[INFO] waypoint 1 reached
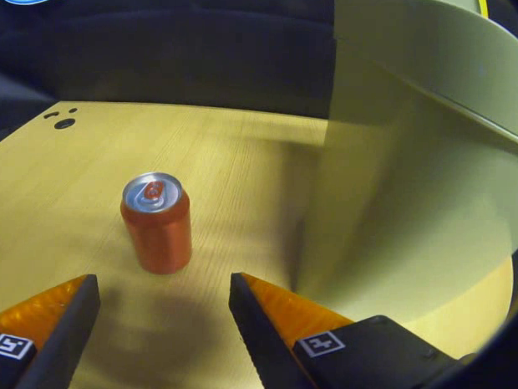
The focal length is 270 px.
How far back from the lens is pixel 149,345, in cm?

In this image, the depth of pixel 149,345 is roughly 21.4 cm.

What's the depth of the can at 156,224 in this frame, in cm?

The depth at the can at 156,224 is 21.5 cm.

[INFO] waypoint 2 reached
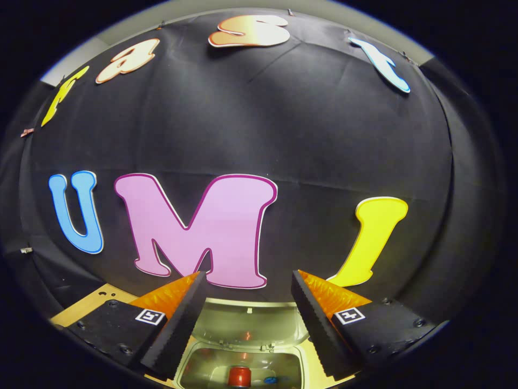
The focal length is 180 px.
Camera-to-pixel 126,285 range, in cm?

The photo places pixel 126,285 at a depth of 39.9 cm.

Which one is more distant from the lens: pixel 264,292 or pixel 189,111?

For pixel 264,292 versus pixel 189,111, the deeper object is pixel 264,292.

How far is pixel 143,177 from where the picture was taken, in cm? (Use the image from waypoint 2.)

The estimated depth of pixel 143,177 from the camera is 28.5 cm.

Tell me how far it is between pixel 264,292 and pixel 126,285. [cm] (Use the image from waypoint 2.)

From pixel 264,292 to pixel 126,285 it is 50.4 cm.

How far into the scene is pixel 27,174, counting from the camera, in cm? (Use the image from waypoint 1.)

Pixel 27,174 sits 34.9 cm from the camera.

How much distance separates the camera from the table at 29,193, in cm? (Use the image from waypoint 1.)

The distance from the camera to the table at 29,193 is 32.0 cm.

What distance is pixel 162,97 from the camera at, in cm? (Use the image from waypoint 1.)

The range from the camera to pixel 162,97 is 53.6 cm.

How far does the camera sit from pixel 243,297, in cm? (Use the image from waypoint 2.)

The estimated depth of pixel 243,297 from the camera is 36.7 cm.

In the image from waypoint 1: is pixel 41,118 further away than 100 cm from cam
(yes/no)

no

